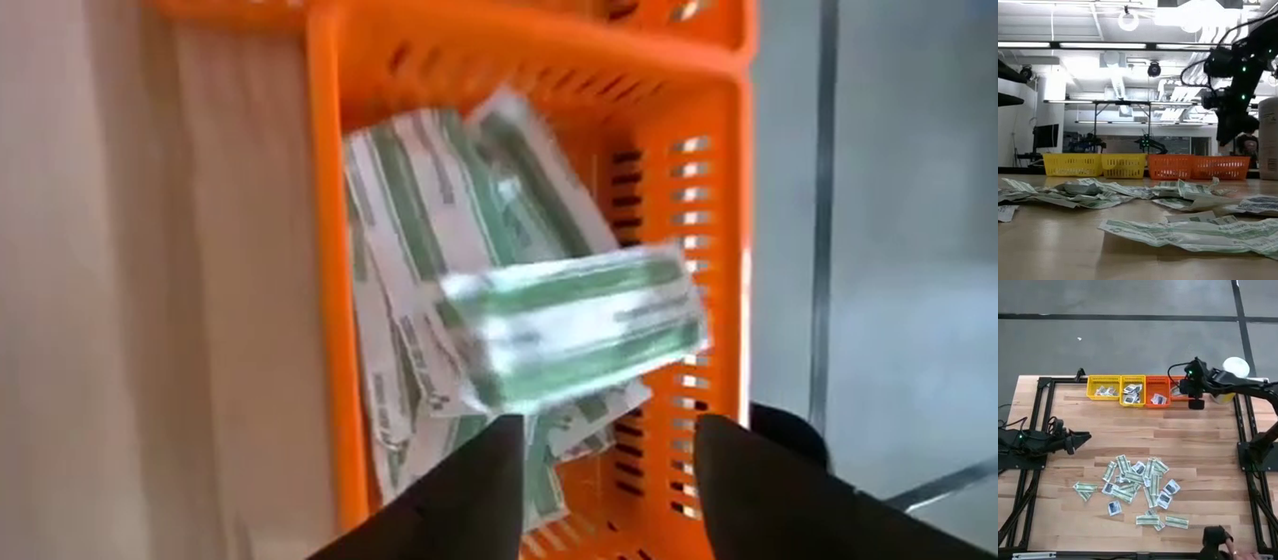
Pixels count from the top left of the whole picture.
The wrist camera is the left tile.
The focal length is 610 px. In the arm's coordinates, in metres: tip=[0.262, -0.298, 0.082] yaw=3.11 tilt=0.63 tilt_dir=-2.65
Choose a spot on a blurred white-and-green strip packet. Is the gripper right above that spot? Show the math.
Blurred white-and-green strip packet: at (570, 323)
Going straight down, the gripper lands at: (517, 403)
Gap right in the image ≈ 0.017 m
Gap up in the image ≈ 0.019 m
Image right, in the arm's axes = (cos(yaw), sin(yaw)) = (cos(3.11), sin(3.11)) = (-1.000, 0.032)
Image up, in the arm's axes = (-sin(yaw), cos(yaw)) = (-0.032, -1.000)
Move = gap right × image right + gap up × image up = 0.017 × (-1.000, 0.032) + 0.019 × (-0.032, -1.000) = (-0.018, -0.018) m
Goal = tip + move = (0.262, -0.298) + (-0.018, -0.018) = (0.244, -0.316) m
Length of the move = √((-0.018)² + (-0.018)²) = 0.025 m
Lined up (within 0.02 m)? 0.025 ≥ 0.02, so no
